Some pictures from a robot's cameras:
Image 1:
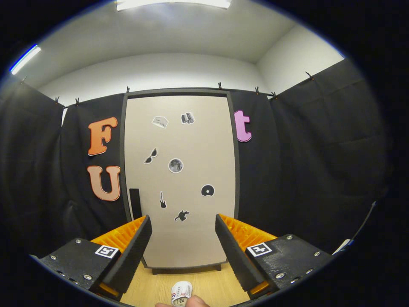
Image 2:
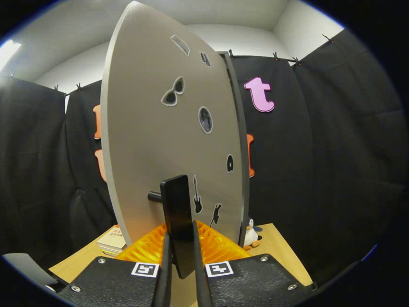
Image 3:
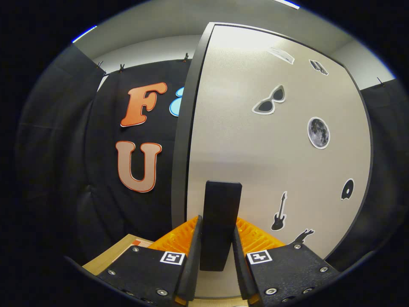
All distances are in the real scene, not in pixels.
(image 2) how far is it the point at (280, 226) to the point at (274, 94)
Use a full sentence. A straight line from the point at (280, 226) to the point at (274, 94) would be 43.2 in long.
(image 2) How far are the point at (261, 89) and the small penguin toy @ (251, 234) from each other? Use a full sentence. distance from the point at (261, 89) to the small penguin toy @ (251, 234) is roughly 40.2 in
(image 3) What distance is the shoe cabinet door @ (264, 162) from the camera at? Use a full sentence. The scene depth at the shoe cabinet door @ (264, 162) is 5.7 in.
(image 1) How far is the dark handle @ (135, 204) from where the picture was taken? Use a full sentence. The depth of the dark handle @ (135, 204) is 13.8 in.
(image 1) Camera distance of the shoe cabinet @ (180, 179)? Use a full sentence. From the lens, the shoe cabinet @ (180, 179) is about 16.1 in away.
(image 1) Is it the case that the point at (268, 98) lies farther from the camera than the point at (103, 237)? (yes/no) Yes
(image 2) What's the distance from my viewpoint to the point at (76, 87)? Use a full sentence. The point at (76, 87) lies at roughly 36.1 in from the camera.
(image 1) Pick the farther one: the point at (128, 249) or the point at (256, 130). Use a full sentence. Of the point at (128, 249) and the point at (256, 130), the more distant from the viewpoint is the point at (256, 130).
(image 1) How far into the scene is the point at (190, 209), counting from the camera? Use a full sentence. The z-distance from the camera to the point at (190, 209) is 16.0 in.
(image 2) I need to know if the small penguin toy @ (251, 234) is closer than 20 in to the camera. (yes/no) No
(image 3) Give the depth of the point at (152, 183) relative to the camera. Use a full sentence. The point at (152, 183) is at a depth of 26.4 in.
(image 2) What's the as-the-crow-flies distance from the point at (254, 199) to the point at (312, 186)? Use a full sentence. The point at (312, 186) lies at a distance from the point at (254, 199) of about 19.8 in.
